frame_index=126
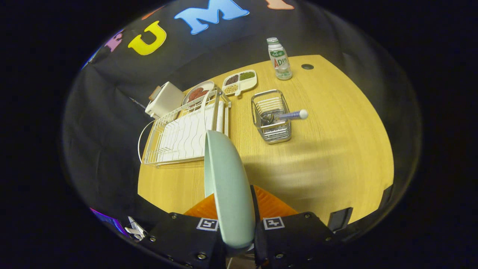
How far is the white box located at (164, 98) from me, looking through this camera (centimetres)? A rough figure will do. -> about 48 cm
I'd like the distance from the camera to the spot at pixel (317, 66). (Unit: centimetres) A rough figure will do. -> about 37 cm
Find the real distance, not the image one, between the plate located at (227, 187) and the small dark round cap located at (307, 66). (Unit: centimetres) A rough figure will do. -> about 59 cm
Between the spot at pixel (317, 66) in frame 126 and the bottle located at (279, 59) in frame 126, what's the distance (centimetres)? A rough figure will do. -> about 24 cm
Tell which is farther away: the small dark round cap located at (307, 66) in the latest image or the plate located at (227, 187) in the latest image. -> the small dark round cap
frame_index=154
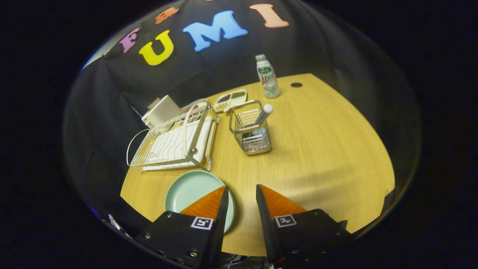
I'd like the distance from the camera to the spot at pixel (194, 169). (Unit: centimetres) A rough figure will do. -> about 32 cm
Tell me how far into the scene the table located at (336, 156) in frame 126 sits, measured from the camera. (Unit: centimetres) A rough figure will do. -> about 22 cm
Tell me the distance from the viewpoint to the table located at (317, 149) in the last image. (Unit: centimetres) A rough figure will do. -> about 23 cm
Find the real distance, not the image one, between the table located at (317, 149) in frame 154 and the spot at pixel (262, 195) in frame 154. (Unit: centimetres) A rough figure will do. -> about 19 cm
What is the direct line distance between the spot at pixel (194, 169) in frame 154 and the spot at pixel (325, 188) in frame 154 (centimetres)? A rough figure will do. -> about 32 cm
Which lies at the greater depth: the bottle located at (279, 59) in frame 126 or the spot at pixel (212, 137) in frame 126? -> the bottle located at (279, 59) in frame 126
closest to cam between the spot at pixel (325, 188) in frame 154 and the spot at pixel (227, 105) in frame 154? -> the spot at pixel (325, 188) in frame 154
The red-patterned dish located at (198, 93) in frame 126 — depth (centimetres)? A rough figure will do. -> about 55 cm
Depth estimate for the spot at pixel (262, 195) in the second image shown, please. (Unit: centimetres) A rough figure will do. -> about 11 cm
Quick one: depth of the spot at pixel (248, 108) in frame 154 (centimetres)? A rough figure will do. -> about 45 cm
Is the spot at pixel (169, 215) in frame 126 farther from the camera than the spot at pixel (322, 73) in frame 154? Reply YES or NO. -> NO
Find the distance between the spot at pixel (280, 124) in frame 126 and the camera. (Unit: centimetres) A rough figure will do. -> about 23 cm
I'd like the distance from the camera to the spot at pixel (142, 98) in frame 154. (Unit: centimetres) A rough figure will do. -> about 70 cm
